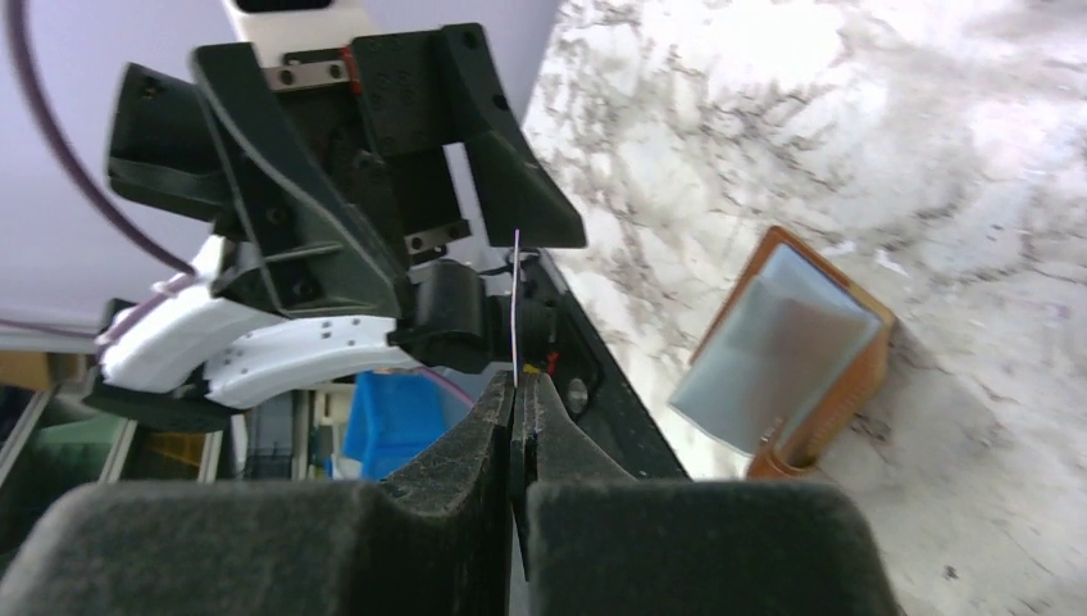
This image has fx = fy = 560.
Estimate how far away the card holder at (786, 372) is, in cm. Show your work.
Actual size ≈ 10.9 cm
Opposite edges: (721, 439), (848, 278)
Size in pixels = √((848 − 721)² + (439 − 278)²) = 205 px
Distance = focal length × actual size ÷ size in pixels = 560 × 10.9 ÷ 205 = 29.8 cm
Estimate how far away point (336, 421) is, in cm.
239.5
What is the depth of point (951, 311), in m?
0.23
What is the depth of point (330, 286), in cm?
21.3
